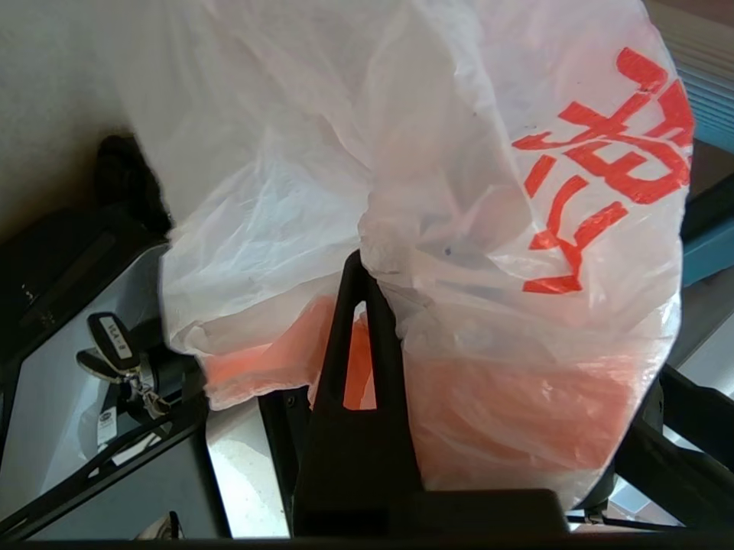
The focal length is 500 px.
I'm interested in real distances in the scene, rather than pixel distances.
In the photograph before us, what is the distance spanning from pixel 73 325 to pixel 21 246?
16.1cm

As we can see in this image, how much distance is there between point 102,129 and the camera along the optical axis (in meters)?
0.595

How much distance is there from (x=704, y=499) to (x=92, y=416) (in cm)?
52.1

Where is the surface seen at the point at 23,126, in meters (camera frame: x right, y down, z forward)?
(-0.380, -0.164, 0.527)

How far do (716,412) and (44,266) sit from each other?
0.561 metres

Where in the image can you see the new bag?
(463, 191)

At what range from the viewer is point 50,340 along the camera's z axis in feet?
1.376

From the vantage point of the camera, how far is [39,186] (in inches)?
22.45

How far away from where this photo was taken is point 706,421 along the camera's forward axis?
1.136ft

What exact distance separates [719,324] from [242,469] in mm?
686

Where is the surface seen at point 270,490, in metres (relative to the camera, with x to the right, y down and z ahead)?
(-0.078, 0.172, 0.388)

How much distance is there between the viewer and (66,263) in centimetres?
44.6

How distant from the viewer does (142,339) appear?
50.3 cm

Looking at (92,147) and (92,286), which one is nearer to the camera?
(92,286)

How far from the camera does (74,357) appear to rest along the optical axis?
441 mm

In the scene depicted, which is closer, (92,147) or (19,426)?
(19,426)

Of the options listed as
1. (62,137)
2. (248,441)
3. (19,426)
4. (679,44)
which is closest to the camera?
(248,441)

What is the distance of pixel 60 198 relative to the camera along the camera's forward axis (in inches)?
23.49
